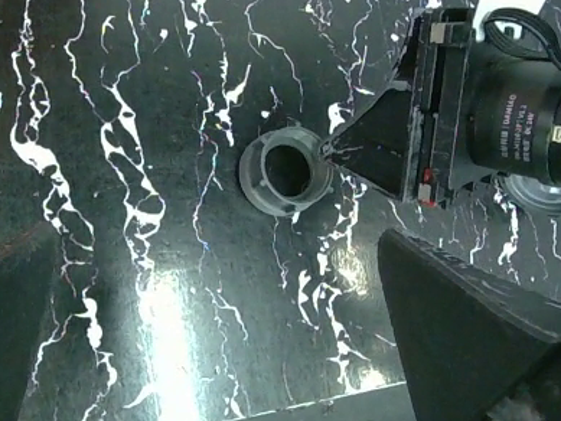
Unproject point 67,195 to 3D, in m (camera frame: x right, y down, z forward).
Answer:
(-0.131, -0.009, 0.334)

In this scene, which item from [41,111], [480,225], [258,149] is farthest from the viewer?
[480,225]

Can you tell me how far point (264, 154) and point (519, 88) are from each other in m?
0.168

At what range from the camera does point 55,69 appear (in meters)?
0.343

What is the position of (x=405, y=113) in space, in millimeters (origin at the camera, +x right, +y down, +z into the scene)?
(65, -51, 296)

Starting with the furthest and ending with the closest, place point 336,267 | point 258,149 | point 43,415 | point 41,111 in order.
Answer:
point 336,267, point 258,149, point 41,111, point 43,415

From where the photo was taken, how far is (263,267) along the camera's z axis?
0.377 meters

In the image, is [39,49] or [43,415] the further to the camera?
[39,49]

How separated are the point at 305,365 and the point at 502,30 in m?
0.232

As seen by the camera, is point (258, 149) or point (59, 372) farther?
point (258, 149)

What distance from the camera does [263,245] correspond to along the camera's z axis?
37.9cm

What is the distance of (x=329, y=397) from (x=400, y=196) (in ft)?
0.511

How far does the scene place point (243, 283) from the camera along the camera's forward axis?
0.370 m

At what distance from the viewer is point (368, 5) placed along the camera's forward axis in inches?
17.57

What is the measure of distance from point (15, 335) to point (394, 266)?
89mm

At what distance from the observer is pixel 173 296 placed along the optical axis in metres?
0.351

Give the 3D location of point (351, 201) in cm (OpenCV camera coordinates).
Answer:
(5.0, -0.7, 41.0)

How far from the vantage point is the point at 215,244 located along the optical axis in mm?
366

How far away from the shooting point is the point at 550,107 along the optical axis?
0.248 meters

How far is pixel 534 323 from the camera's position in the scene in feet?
0.289

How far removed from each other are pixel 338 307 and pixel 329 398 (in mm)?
58

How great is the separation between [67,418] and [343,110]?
0.276m
